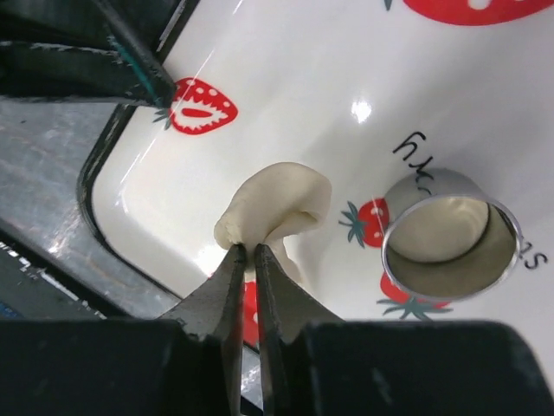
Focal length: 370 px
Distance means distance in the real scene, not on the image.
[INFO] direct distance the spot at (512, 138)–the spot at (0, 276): 0.348 m
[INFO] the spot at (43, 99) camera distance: 0.153 m
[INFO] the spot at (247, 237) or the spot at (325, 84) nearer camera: the spot at (247, 237)
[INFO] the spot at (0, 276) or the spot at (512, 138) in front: the spot at (512, 138)
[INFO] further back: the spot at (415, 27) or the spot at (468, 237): the spot at (468, 237)
